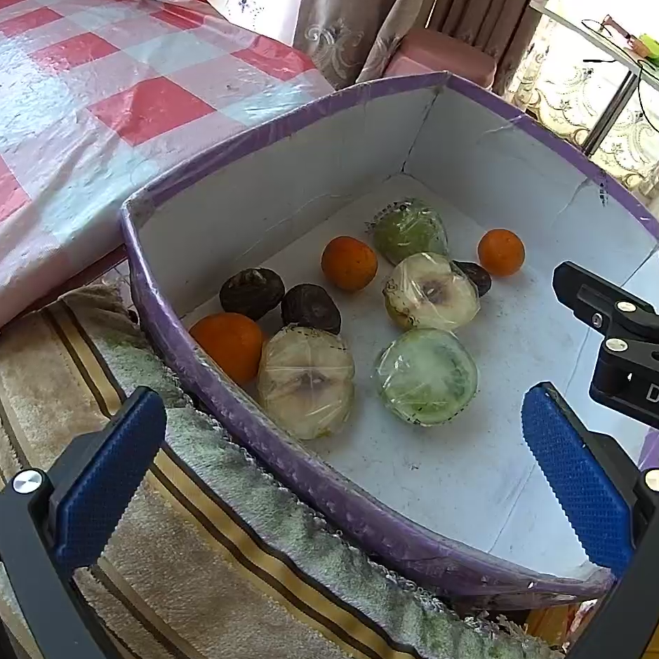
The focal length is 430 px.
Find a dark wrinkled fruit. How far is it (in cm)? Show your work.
Pixel: (308, 305)
Endpoints: (282, 300), (339, 312)
Apparent span = √((339 - 282)² + (312 - 300)²) = 58 px
True span ≈ 3.7 cm
Distance = focal length · true span / apparent span = 430 · 3.7 / 58 = 27.4 cm
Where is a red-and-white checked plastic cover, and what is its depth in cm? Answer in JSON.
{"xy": [12, 52], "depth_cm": 22.2}
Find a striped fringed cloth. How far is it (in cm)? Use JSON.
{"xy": [219, 587], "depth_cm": 9.0}
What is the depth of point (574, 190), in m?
0.33
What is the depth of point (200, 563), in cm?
9.4
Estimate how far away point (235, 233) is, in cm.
25.0
